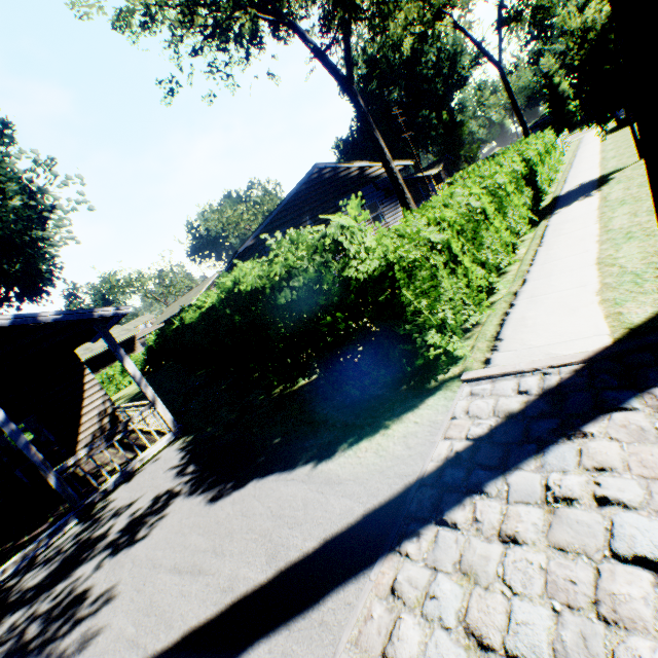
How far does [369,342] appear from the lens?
508cm

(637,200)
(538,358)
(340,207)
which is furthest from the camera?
(340,207)

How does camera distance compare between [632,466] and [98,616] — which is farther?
[98,616]

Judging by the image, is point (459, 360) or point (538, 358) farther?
point (459, 360)

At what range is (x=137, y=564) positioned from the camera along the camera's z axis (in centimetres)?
462

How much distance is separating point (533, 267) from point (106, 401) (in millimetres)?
14168

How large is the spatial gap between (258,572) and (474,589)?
2.21 m

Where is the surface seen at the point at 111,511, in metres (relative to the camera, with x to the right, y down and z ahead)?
(-4.46, 3.74, 6.75)

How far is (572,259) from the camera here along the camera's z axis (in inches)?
250

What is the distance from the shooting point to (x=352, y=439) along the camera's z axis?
4.76 meters

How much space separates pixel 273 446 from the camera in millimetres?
5758

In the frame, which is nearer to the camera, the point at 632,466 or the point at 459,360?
the point at 632,466

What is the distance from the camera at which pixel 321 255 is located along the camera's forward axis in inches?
187

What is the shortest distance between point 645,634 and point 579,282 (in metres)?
5.00

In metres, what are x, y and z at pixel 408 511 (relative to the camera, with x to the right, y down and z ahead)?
(0.77, 1.76, 3.18)

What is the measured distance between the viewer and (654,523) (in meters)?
2.10

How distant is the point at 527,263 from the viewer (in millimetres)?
7301

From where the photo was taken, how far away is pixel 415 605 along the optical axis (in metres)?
2.41

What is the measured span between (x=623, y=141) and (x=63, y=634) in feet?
79.6

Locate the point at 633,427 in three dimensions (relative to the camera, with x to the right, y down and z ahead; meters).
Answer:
(2.55, 0.82, 2.75)

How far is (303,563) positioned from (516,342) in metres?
3.91

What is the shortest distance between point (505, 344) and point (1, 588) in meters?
9.85

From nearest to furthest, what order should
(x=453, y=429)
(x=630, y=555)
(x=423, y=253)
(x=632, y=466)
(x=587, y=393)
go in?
(x=630, y=555), (x=632, y=466), (x=587, y=393), (x=453, y=429), (x=423, y=253)
